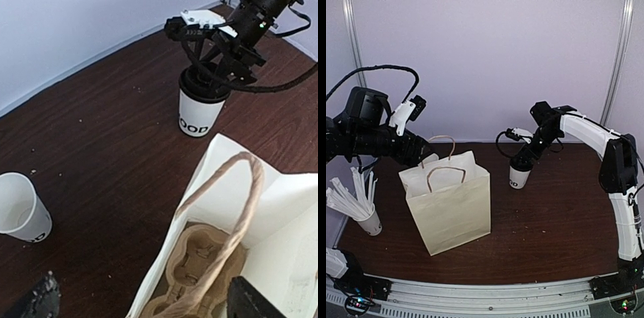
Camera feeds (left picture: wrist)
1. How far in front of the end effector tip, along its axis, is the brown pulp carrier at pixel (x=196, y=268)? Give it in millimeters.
217 mm.
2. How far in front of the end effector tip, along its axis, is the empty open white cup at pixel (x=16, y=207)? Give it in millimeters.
265 mm.
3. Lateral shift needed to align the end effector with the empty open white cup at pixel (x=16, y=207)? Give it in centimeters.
That's 20.1 cm left.
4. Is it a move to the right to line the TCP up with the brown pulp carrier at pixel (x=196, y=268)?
Yes.
